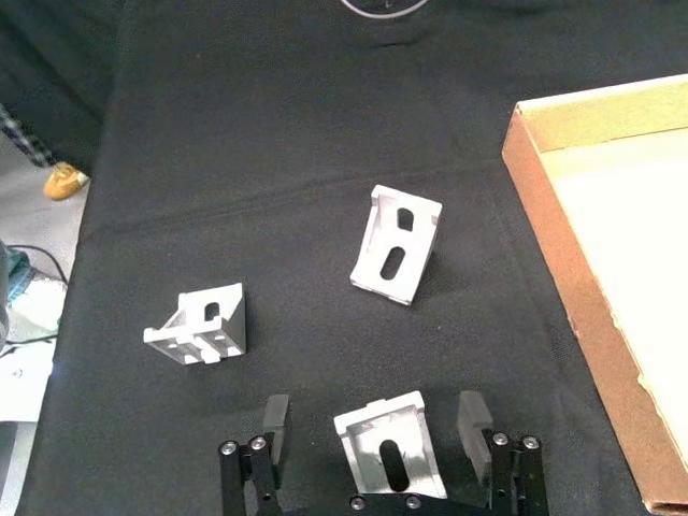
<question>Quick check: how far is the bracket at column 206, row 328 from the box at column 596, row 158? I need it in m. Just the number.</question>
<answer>0.245</answer>
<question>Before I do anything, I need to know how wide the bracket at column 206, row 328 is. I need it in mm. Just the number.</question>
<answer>49</answer>
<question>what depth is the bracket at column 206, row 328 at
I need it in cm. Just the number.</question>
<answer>18.8</answer>
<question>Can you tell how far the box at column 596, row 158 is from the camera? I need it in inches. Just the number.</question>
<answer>10.1</answer>
